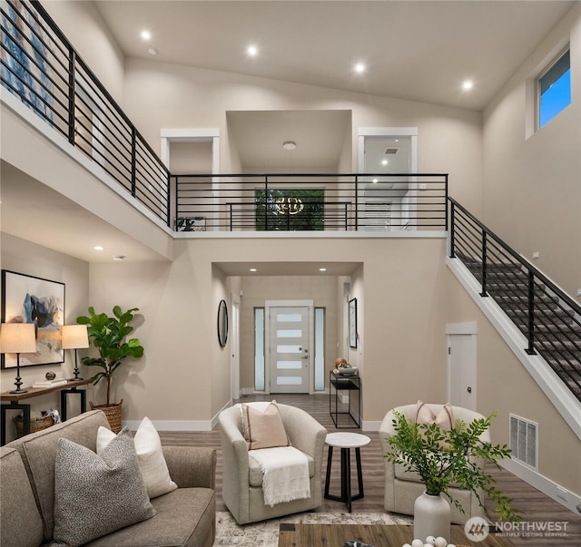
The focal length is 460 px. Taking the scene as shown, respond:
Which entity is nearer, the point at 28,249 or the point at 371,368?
the point at 28,249

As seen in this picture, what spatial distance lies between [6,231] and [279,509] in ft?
11.7

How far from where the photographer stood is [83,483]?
2156 mm

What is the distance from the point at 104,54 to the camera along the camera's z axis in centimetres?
658

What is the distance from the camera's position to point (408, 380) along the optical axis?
6.23 metres

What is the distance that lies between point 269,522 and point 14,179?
2932mm

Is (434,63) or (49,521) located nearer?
(49,521)

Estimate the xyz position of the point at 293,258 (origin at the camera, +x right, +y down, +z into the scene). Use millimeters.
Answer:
(44, -213, 6375)

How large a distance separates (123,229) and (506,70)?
18.2 feet

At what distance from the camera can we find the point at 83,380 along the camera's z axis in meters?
5.47

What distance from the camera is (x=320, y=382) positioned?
32.1 ft

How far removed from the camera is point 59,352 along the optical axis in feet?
17.9

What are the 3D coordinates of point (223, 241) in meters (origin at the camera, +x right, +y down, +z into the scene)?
(-0.92, -0.44, 6.39)

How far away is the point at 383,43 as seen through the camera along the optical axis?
6145mm

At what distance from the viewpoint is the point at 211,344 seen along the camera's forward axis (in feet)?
20.8

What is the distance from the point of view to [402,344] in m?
6.28

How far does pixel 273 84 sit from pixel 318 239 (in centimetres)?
294

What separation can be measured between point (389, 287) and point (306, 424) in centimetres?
307

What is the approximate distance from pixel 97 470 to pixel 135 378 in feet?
14.1

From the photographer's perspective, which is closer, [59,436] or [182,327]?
[59,436]

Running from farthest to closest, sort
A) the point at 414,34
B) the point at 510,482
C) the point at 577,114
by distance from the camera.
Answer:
the point at 414,34 > the point at 577,114 > the point at 510,482

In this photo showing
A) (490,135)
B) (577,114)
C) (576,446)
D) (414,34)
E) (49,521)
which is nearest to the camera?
(49,521)

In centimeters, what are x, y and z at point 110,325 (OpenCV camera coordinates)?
(-235, 67, 601)
